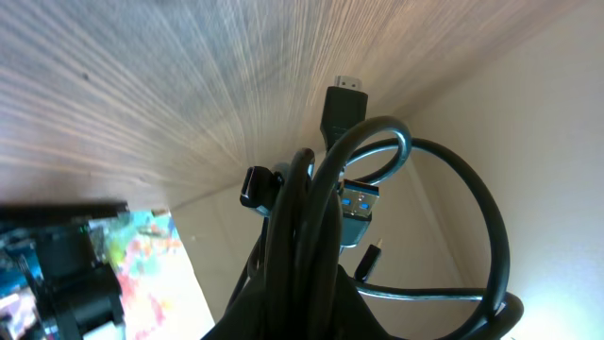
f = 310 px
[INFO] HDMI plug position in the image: (344, 99)
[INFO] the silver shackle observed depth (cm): Not visible.
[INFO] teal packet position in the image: Teal packet not visible.
